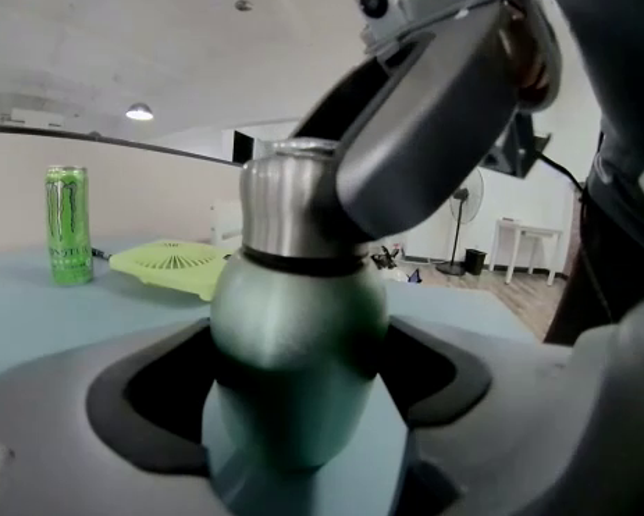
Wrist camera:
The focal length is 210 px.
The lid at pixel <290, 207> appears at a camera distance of 6.9 centimeters.
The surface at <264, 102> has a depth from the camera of 294.6 centimeters.
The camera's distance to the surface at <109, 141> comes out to 31.7 centimeters.
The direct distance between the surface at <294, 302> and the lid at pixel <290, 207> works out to 3.4 centimeters.
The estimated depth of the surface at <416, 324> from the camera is 10.3 centimeters.
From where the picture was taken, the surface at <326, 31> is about 225.2 centimeters away.
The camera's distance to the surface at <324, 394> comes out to 8.6 centimeters.
